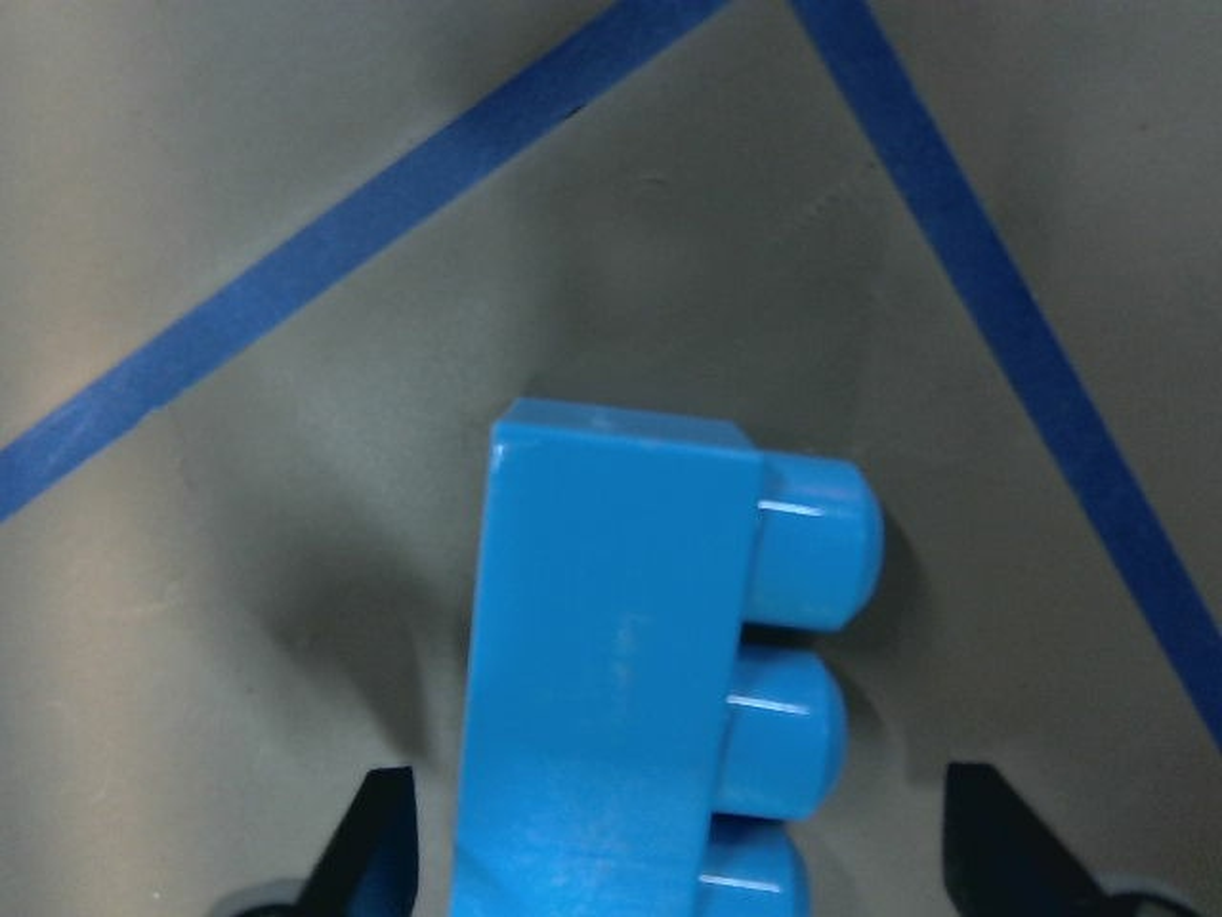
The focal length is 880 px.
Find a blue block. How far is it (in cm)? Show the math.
Pixel: (642, 533)
Edges: (472, 656), (837, 690)
Size in pixels = √((837 − 472)² + (690 − 656)²) = 367 px
Physical size ≈ 5.4 cm
Depth = focal length × physical size ÷ size in pixels = 880 × 5.4 ÷ 367 = 12.9 cm
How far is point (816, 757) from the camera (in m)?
0.13
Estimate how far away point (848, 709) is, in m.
0.16
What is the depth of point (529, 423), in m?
0.12
